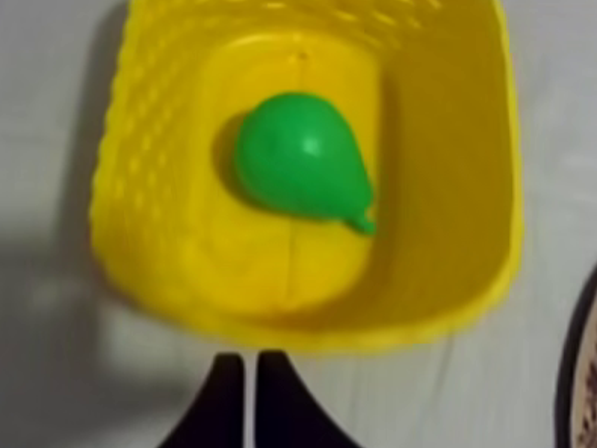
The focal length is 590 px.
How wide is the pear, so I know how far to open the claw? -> About 0.076 m across.
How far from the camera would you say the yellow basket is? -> Approximately 0.366 m.
